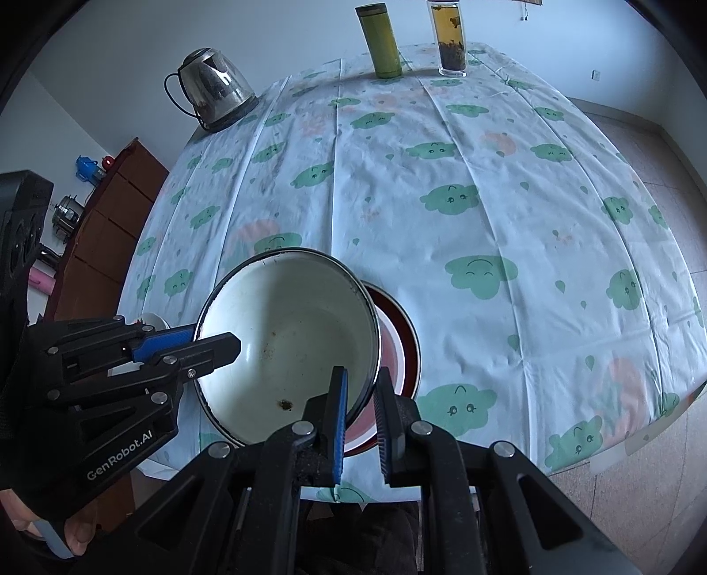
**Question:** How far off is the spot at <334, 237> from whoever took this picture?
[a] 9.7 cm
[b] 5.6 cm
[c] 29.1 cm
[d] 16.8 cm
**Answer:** [c]

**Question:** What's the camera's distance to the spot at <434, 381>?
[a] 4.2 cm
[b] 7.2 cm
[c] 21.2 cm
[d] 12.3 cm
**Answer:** [c]

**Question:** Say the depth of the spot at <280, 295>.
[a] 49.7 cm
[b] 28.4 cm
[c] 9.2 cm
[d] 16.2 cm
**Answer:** [d]

